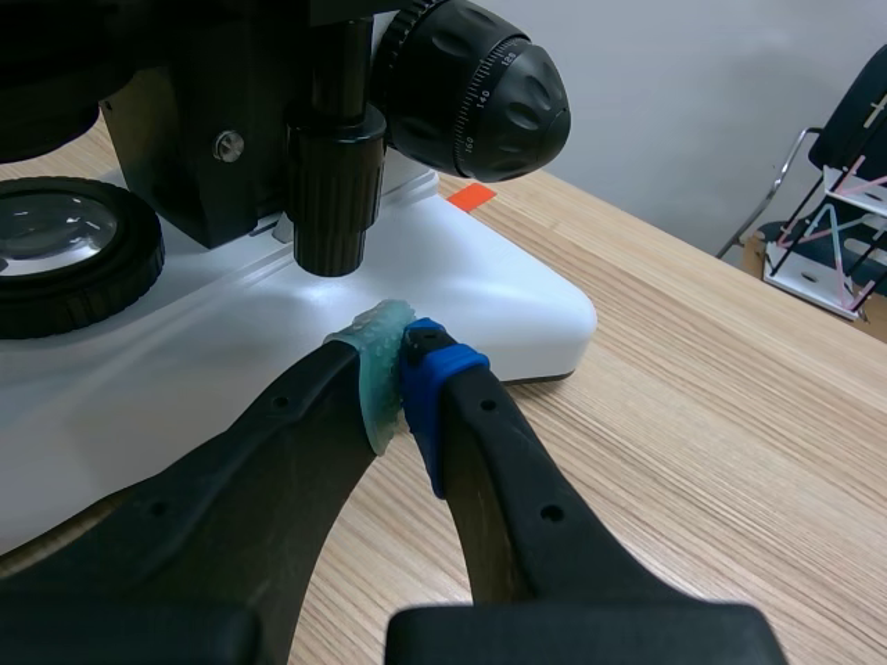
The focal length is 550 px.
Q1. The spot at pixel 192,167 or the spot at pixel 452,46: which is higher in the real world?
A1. The spot at pixel 452,46

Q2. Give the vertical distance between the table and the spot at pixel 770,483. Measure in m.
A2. 0.000 meters

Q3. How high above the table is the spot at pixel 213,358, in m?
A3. 0.058 meters

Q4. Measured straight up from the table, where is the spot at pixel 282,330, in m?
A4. 0.058 meters

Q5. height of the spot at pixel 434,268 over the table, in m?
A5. 0.055 meters

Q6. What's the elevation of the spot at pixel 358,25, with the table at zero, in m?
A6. 0.156 meters

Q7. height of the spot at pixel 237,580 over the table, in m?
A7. 0.119 meters

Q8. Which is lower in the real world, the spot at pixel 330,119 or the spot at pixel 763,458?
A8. The spot at pixel 763,458

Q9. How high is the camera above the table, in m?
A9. 0.197 meters

